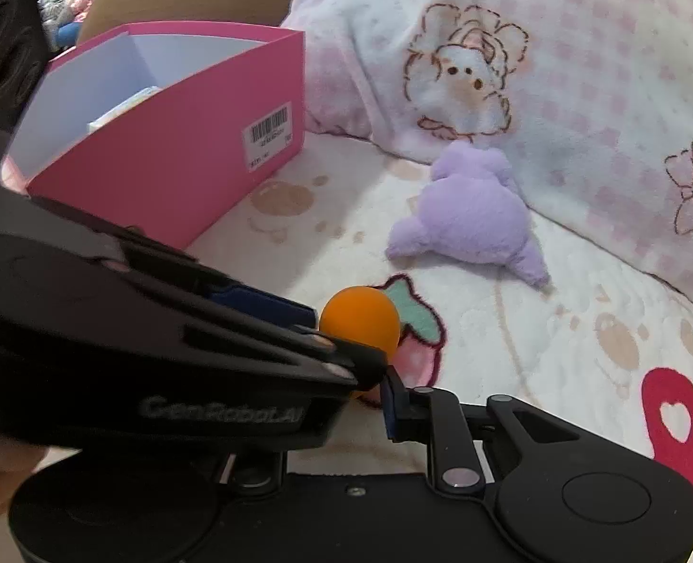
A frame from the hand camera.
Prompt: Could you estimate how far the spot at pixel x=629, y=482 is from the camera?
Response: 4.3 cm

Prompt: Along the viewing direction, how far away is the spot at pixel x=505, y=217?
Response: 19.5 cm

Prompt: Could you tell me how far apart the spot at pixel x=643, y=234 and the spot at pixel x=640, y=331 really are?
Response: 8.0 cm

Prompt: How far away from the viewer does the spot at pixel x=640, y=331 sit?
Response: 19.1 cm

Prompt: Tell me the distance between the camera and the spot at pixel x=508, y=183.
Response: 22.3 cm

Prompt: What depth would a depth sensor at the camera report for the spot at pixel x=87, y=189?
Response: 13.2 cm

Prompt: How much distance separates the camera from the spot at pixel x=643, y=234?
Response: 20.8 cm

Prompt: Give me the range from the camera to the spot at pixel x=510, y=319.
Response: 19.6 cm

